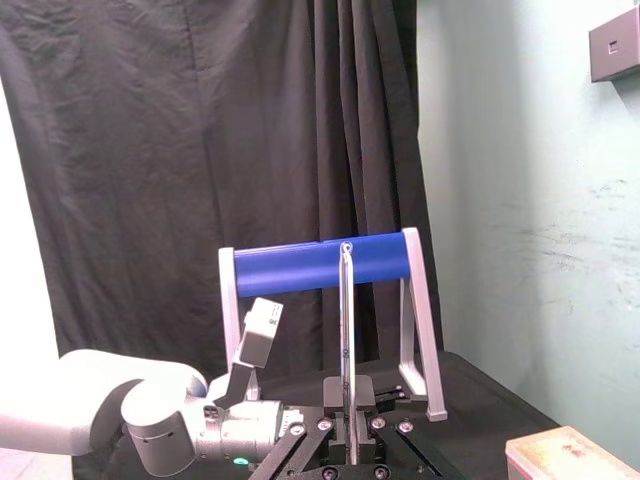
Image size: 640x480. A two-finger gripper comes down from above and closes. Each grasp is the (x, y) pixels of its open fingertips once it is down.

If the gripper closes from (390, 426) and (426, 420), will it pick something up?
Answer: No

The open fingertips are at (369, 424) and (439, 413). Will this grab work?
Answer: Yes

